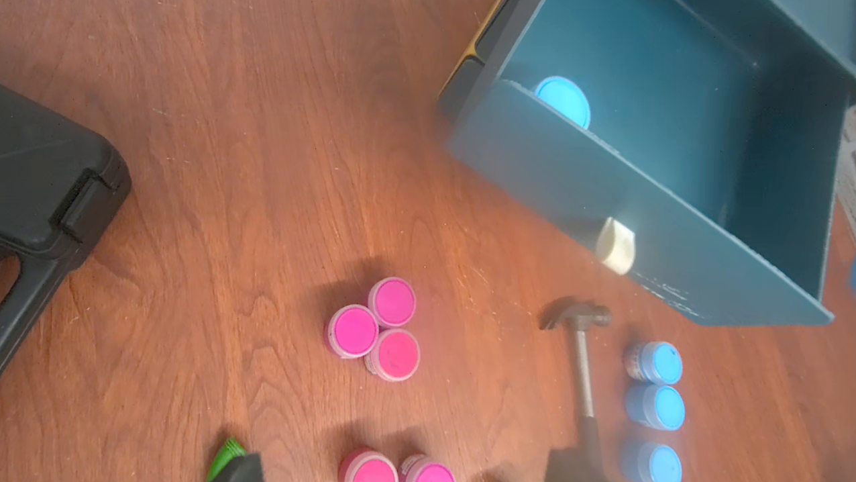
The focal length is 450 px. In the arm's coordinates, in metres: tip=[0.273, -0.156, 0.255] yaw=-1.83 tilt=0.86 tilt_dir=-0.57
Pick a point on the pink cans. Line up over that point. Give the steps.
Pink cans: at (373, 329)
Spot straight below the gripper: (292, 406)
Gap right in the image ≈ 0.048 m
Gap up in the image ≈ 0.047 m
Image right, in the arm's axes = (cos(yaw), sin(yaw)) = (cos(-1.83), sin(-1.83)) = (-0.256, -0.967)
Image up, in the arm's axes = (-sin(yaw), cos(yaw)) = (0.967, -0.256)
Move = gap right · image right + gap up · image up = 0.048 · (-0.256, -0.967) + 0.047 · (0.967, -0.256) = (0.033, -0.058) m
Goal = tip + move = (0.273, -0.156) + (0.033, -0.058) = (0.306, -0.214) m
Distance to move = √(0.033² + (-0.058)²) = 0.067 m
Lined up before the move (within 0.02 m)? 0.067 ≥ 0.02, so no
